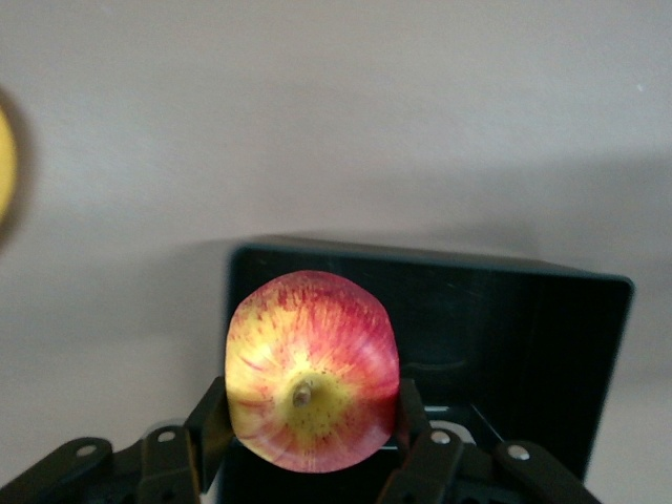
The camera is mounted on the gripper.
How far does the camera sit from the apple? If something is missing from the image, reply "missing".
0.137 m.
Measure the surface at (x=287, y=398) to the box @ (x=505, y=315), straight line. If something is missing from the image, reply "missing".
0.344 m.
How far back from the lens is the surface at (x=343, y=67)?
0.357 m.
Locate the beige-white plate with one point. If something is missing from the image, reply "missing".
missing
